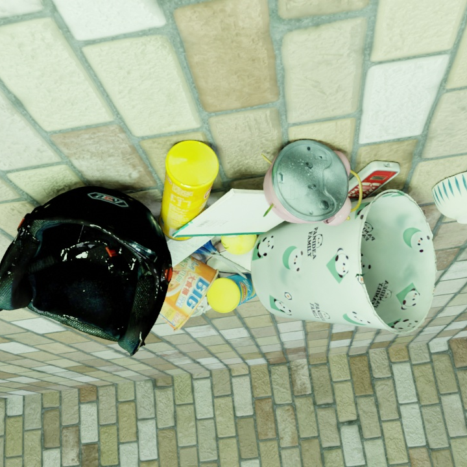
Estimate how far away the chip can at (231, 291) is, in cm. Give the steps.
Opposite edges: (207, 300), (252, 287)
Physical span across the line of sight ≈ 10.5 cm
Apparent span = sqrt((252 - 207)^2 + (300 - 287)^2) = 47 px
Focal length ≈ 600 px
Depth = focal length * physical span / apparent span = 600 * 10.5 / 47 = 134.0 cm
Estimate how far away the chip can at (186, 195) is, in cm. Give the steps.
Opposite edges: (193, 139), (184, 239)
Physical span across the line of sight ≈ 14.9 cm
Apparent span = sqrt((193 - 184)^2 + (239 - 139)^2) = 100 px
Depth = focal length * physical span / apparent span = 600 * 14.9 / 100 = 89.4 cm
